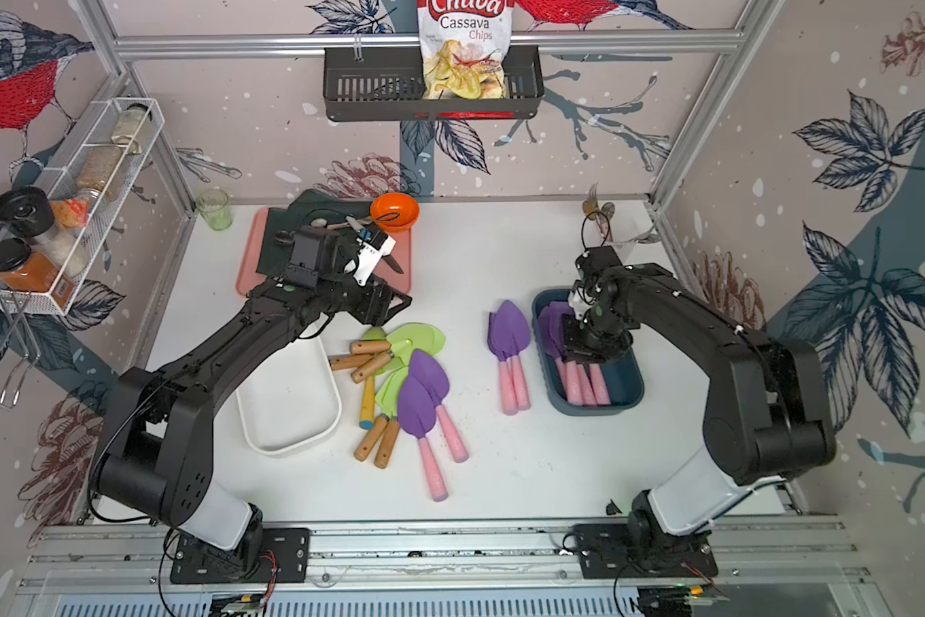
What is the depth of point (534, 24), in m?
0.965
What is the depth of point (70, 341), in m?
0.854
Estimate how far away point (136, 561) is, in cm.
75.8
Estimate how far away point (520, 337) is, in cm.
97.3
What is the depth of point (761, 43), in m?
0.923
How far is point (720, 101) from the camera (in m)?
1.026
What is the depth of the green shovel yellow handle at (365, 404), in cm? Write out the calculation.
Edge pixels: (365, 379), (365, 430)
Real size ≈ 9.4 cm
Size in pixels = 430 - 379 = 51 px
Focal length ≈ 490 px
Depth = focal length * real size / size in pixels = 490 * 9.4 / 51 = 90.3 cm
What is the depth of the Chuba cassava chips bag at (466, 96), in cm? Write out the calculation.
Edge pixels: (427, 95), (506, 96)
Real size ≈ 14.2 cm
Size in pixels = sqrt((506 - 427)^2 + (96 - 95)^2) = 79 px
Depth = focal length * real size / size in pixels = 490 * 14.2 / 79 = 88.1 cm
